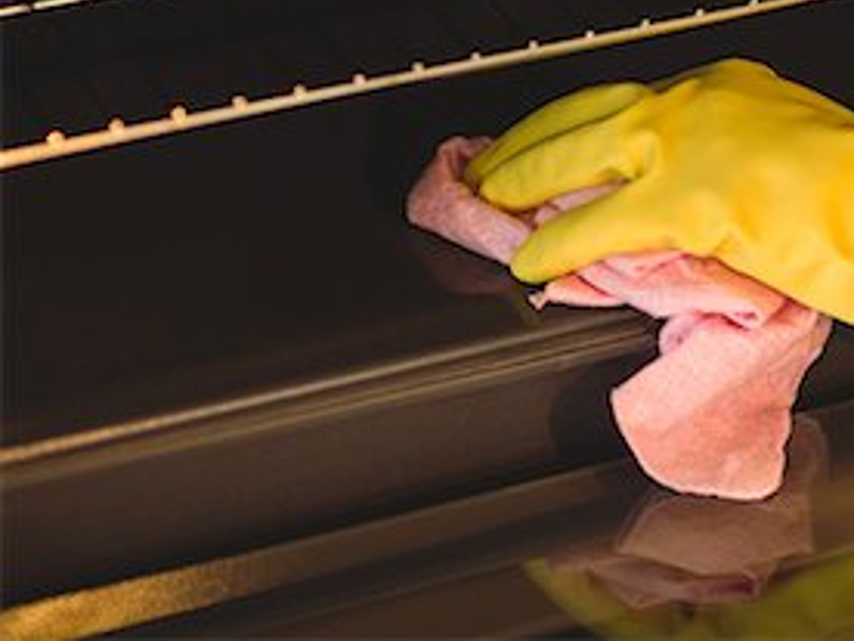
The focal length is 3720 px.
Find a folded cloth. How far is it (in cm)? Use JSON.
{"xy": [697, 339], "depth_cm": 142.5}
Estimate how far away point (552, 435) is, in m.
1.46
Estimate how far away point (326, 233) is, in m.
1.53
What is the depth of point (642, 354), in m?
1.46
